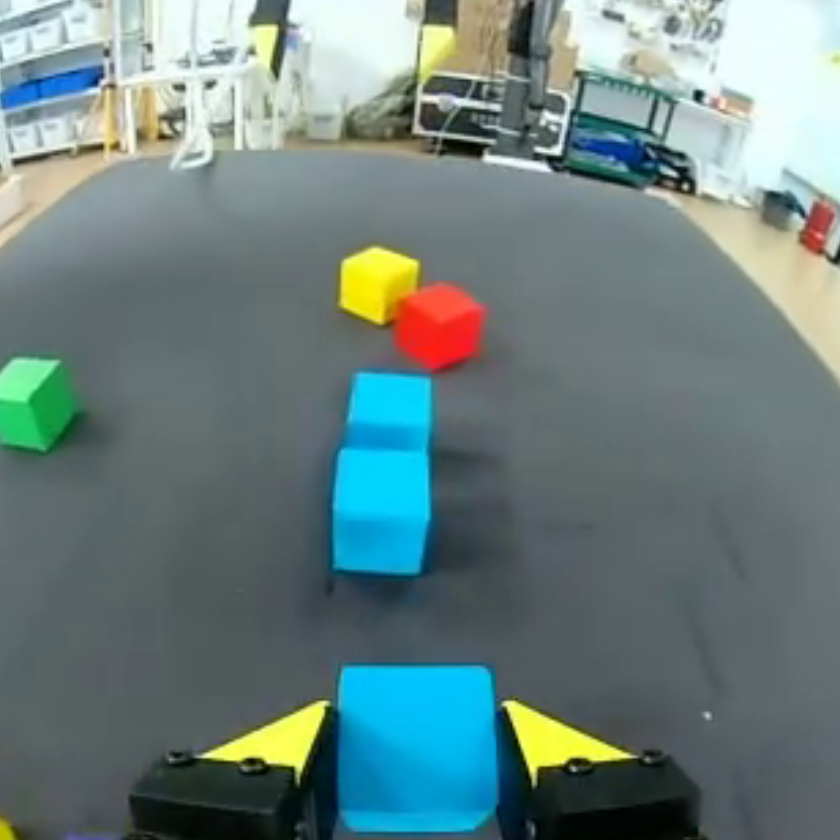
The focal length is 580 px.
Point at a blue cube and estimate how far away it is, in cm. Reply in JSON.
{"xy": [415, 726], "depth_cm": 10.1}
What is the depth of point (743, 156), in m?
3.630
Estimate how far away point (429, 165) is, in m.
0.535
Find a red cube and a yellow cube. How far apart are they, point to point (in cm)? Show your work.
Red cube: at (440, 323), depth ≈ 26.2 cm
Yellow cube: at (380, 276), depth ≈ 28.5 cm
Offset in the image plane ≈ 4.6 cm
Depth offset = 28.5 − 26.2 = 2.3 cm
Straight-line distance = √(offset in the image plane² + depth offset²) = √(4.6² + 2.3²) = 5.1 cm
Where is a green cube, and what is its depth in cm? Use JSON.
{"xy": [28, 399], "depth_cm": 19.4}
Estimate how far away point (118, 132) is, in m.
3.176
